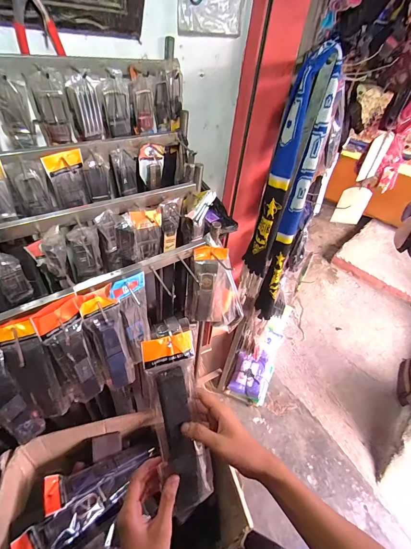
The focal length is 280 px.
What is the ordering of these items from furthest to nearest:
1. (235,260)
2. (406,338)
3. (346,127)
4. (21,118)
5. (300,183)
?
(346,127) > (406,338) > (235,260) > (300,183) > (21,118)

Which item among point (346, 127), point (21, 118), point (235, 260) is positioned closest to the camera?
point (21, 118)

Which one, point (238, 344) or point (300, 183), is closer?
point (300, 183)

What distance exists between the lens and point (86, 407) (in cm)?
98.0

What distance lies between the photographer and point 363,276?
2.564 m

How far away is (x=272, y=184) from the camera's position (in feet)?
2.429

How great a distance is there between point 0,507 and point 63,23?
107.5cm

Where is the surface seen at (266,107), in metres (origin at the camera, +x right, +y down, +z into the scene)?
(0.211, -0.579, 0.973)

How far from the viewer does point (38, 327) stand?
0.500 m

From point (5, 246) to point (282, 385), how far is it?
157.8cm

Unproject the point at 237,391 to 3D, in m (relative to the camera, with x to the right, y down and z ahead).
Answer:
(0.177, 0.635, 1.525)

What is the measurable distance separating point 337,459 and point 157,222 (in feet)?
5.071

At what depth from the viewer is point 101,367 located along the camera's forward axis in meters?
0.685

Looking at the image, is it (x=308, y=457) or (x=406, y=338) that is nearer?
(x=308, y=457)

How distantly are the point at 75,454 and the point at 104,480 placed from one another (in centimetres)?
20.3

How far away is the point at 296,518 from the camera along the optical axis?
0.366 meters

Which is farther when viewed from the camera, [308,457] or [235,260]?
[308,457]

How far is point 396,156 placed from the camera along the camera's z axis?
2.088m

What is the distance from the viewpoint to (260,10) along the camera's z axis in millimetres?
731

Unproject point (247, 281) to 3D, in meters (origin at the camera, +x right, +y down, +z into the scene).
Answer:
(0.151, 0.025, 1.002)

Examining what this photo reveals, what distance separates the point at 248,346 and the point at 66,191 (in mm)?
942

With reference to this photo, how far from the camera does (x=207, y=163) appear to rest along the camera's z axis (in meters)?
0.981

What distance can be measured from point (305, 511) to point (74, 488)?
0.653 metres
